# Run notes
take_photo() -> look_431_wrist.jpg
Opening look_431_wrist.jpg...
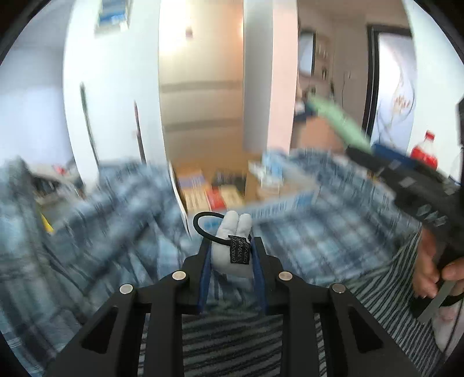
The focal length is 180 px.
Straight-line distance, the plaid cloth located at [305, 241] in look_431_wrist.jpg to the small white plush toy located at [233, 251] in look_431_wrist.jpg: 168 mm.
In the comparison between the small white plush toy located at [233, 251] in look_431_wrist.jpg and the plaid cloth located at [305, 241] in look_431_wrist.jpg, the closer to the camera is the small white plush toy.
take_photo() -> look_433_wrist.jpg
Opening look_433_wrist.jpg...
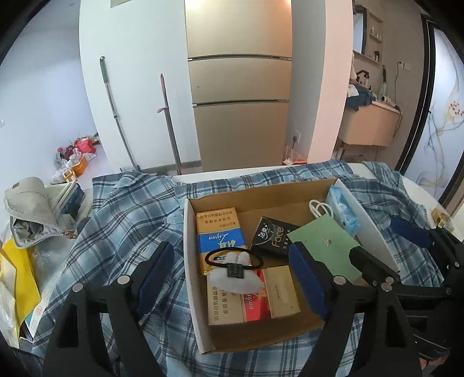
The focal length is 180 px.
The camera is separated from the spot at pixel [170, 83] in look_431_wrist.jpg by 835 mm.
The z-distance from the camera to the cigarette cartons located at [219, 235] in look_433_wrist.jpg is 211 mm.
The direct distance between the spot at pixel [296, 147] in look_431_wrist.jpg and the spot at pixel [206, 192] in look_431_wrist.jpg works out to 1470 mm.
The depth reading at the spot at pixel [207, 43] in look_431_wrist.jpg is 760 mm.
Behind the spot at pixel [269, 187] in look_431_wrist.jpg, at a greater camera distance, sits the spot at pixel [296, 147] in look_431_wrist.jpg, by 1214 mm.
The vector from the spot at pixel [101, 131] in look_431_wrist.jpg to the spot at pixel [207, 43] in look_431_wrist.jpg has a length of 1138 mm.
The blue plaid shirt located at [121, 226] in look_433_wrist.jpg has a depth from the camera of 215 mm.
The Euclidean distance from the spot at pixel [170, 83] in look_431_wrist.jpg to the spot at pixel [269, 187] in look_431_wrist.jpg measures 917 mm.
